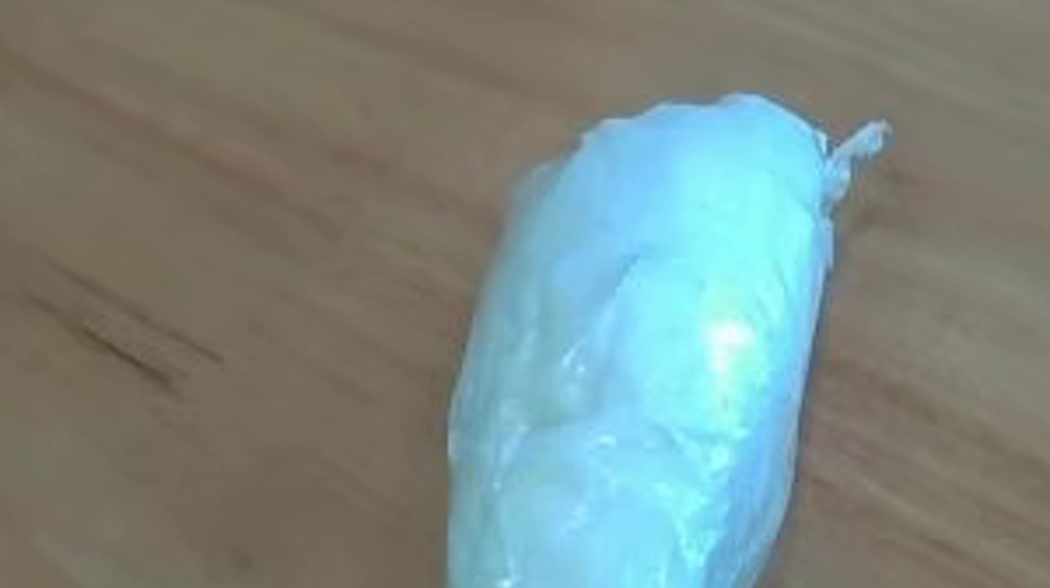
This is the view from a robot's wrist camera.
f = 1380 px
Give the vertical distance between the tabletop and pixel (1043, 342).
It's 0 mm up.

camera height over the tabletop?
The camera is at 191 mm.

